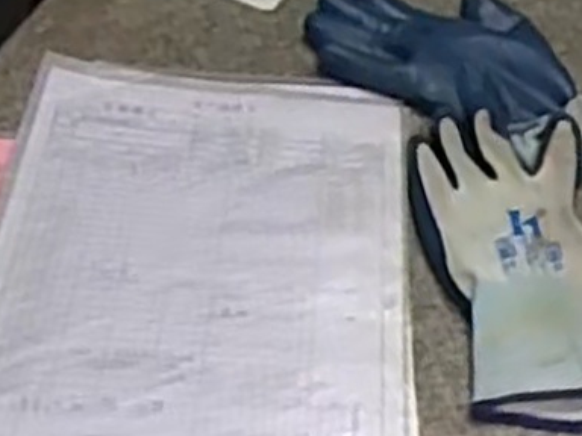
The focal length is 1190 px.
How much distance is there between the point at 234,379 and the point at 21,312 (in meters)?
0.109

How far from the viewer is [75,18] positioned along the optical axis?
0.766 metres

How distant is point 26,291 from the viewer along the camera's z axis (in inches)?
23.90

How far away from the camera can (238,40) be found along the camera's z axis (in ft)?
2.532

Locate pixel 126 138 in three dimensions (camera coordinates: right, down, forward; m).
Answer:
(-0.094, -0.046, 0.688)

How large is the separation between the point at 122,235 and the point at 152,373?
86 millimetres

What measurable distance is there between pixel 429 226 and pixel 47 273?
20.3cm

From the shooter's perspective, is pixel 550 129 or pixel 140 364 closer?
pixel 140 364

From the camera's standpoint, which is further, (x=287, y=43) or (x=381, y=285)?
(x=287, y=43)

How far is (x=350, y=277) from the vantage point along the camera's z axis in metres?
0.625

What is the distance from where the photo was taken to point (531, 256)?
63.5 cm

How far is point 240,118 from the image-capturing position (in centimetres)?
70.7

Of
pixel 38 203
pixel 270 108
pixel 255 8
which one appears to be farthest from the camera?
pixel 255 8

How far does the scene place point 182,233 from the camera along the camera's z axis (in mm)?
643

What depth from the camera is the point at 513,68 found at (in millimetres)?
749

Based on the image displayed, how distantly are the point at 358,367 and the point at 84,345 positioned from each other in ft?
0.437

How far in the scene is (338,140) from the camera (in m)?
0.696

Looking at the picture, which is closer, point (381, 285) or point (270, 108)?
point (381, 285)

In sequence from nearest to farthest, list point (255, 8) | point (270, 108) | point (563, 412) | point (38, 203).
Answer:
1. point (563, 412)
2. point (38, 203)
3. point (270, 108)
4. point (255, 8)

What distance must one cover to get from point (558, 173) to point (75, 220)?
0.272m

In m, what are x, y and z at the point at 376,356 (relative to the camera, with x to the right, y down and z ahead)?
(0.042, 0.068, 0.589)

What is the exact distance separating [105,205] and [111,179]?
0.069 ft

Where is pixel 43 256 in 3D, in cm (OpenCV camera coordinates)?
(-12.6, 1.9, 62.1)
